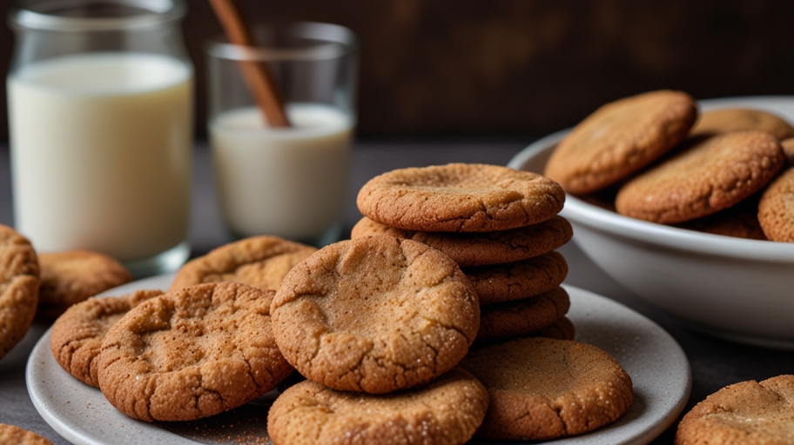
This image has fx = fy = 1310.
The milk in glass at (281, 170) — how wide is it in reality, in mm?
66 mm wide.

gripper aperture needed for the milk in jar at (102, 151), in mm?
I'd put it at 81 mm.

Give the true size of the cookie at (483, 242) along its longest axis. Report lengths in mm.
Somewhere around 73 mm.

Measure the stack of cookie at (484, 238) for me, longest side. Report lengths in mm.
I'd put the stack of cookie at (484, 238) at 75 mm.

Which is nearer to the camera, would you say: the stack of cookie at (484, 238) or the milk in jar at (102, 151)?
Looks like the stack of cookie.

